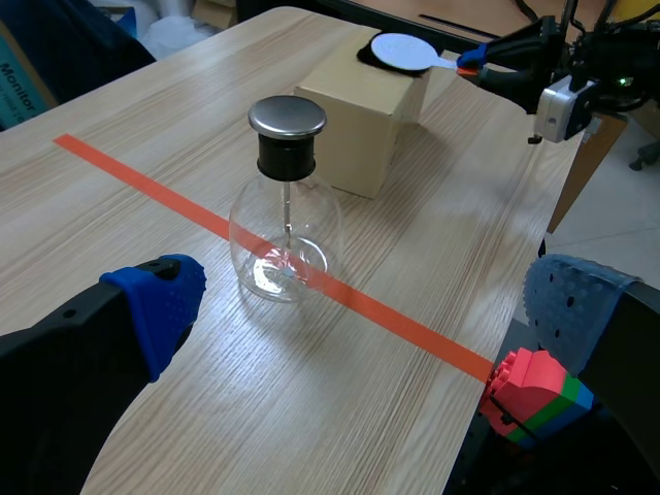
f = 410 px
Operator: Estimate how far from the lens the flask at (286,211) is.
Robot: Looking through the camera, the flask at (286,211) is about 29.1 centimetres away.
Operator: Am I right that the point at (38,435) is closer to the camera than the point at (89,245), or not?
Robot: yes
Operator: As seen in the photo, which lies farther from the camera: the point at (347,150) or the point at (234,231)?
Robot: Ranking the point at (347,150) and the point at (234,231) by depth, the farther comes out as the point at (347,150).
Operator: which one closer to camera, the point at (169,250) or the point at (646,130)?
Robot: Between the point at (646,130) and the point at (169,250), the nearer to the camera turns out to be the point at (169,250).
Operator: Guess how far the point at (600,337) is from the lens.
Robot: From the look of it, the point at (600,337) is 8.5 centimetres from the camera.
